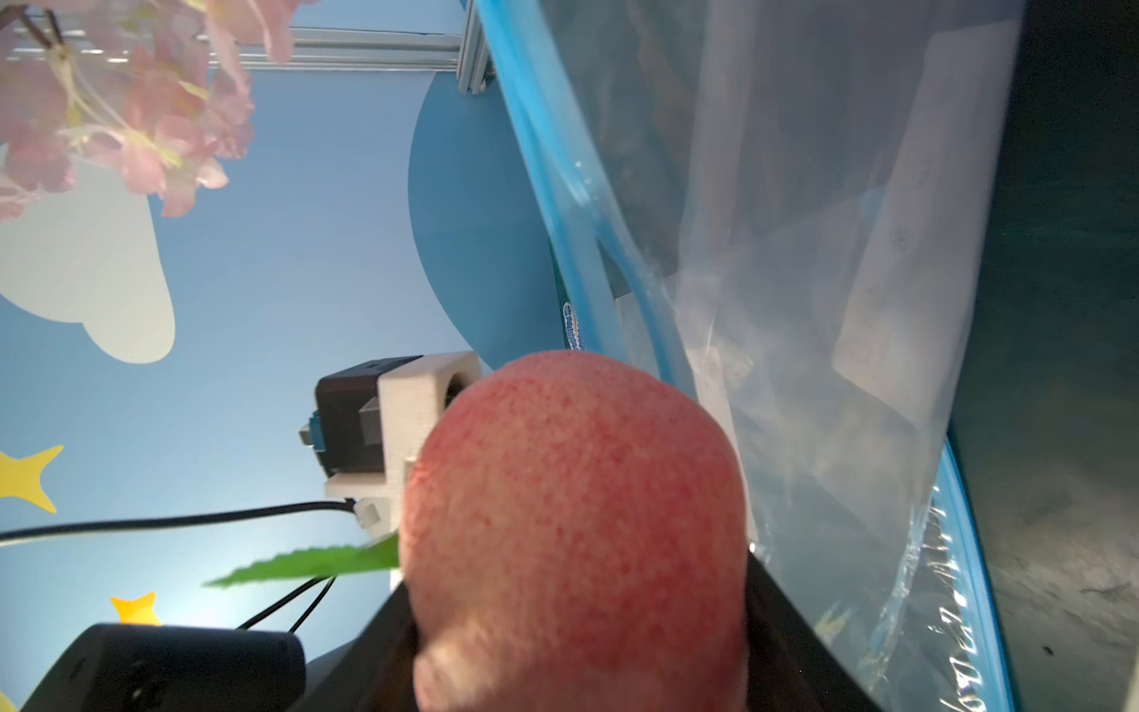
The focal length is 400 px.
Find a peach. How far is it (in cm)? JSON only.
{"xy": [573, 524], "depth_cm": 6.9}
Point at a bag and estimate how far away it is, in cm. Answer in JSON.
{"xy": [832, 247], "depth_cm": 20.2}
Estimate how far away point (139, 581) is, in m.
0.515
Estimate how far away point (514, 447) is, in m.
0.073
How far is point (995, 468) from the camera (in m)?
0.158
